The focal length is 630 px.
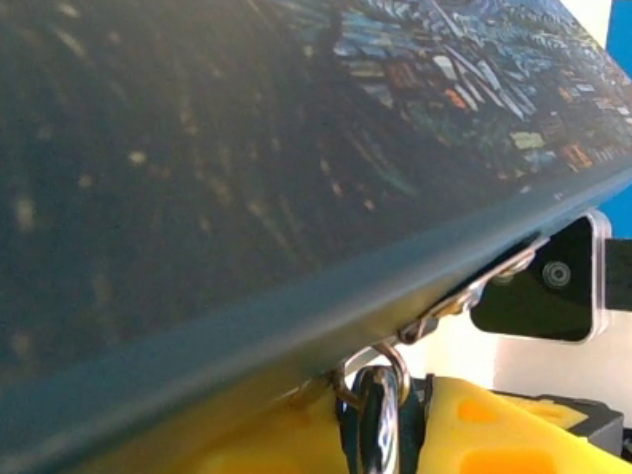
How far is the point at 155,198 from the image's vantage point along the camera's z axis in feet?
0.153

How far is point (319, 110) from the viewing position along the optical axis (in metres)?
0.062

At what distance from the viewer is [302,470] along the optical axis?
0.072m

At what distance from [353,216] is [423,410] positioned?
3.6cm

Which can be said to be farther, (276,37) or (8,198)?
(276,37)

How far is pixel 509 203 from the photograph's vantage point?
0.255ft

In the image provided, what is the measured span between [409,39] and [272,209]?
41 millimetres

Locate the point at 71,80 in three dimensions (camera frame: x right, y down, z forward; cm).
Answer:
(-1.8, -1.2, 4.7)

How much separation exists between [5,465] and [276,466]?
4.0cm

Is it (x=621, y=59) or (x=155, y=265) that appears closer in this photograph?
(x=155, y=265)

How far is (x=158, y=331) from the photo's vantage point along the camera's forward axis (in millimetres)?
43

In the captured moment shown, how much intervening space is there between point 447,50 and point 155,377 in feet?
0.210

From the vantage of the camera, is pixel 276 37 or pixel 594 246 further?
pixel 594 246

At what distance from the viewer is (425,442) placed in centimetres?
7.4

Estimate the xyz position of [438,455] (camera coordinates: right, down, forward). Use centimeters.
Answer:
(1.4, 2.4, 7.1)

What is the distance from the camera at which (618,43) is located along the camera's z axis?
1.812 ft

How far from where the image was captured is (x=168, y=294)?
1.74 inches

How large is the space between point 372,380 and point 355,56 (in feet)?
0.127

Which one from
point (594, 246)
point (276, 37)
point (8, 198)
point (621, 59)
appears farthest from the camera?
point (621, 59)

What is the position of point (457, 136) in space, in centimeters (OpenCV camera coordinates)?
(1.8, -1.3, 7.6)

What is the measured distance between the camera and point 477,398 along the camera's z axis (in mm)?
85

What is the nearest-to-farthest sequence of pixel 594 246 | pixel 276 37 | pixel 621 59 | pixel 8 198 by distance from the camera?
pixel 8 198
pixel 276 37
pixel 594 246
pixel 621 59
